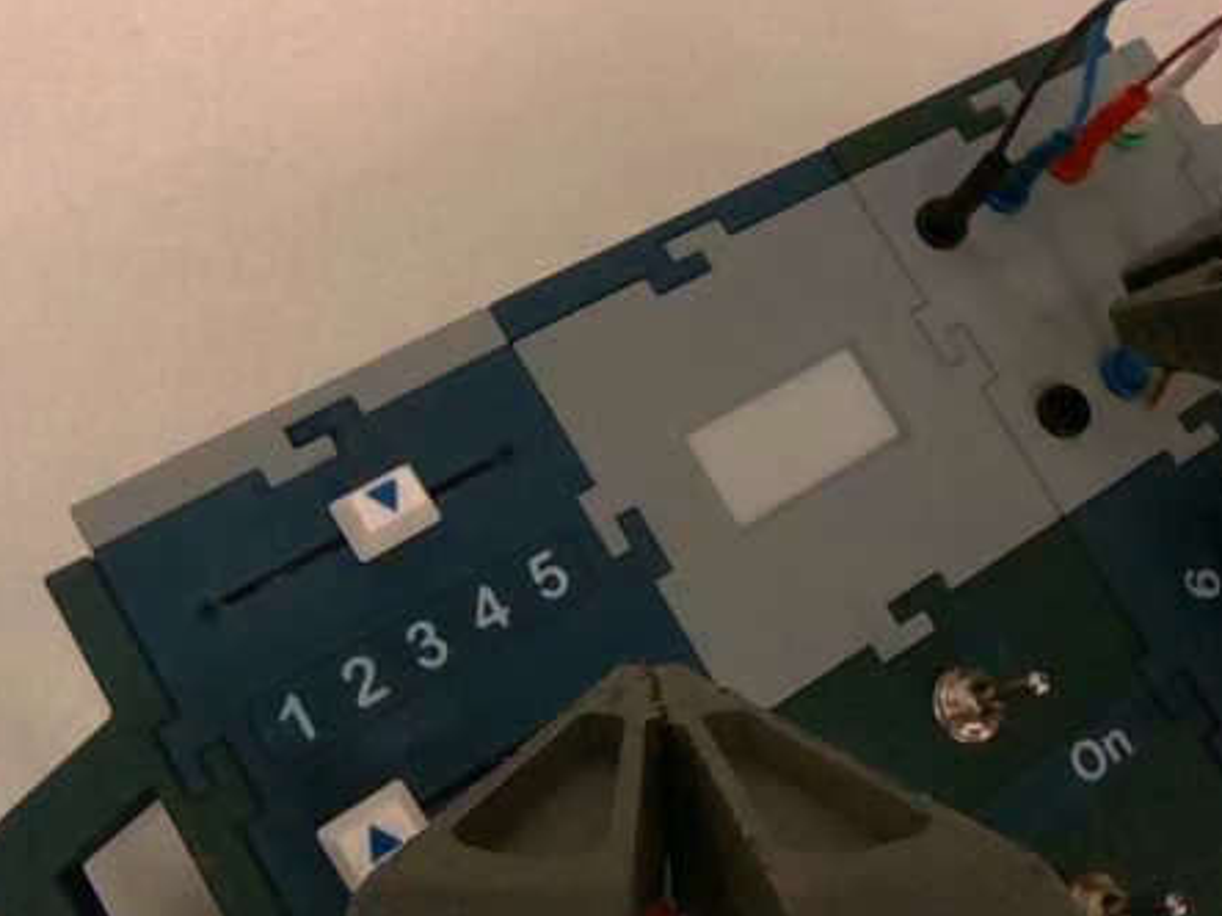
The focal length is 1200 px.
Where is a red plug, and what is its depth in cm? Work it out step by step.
Location: (1126, 106)
Endpoints: (1061, 180), (1143, 83)
Size in the image = √((1143 − 1061)² + (180 − 83)²) = 127 px
Physical size ≈ 3.1 cm
Depth = focal length × physical size ÷ size in the image = 1200 × 3.1 ÷ 127 = 29.3 cm
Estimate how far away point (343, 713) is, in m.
0.24
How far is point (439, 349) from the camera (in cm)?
26.5
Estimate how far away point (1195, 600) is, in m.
0.29
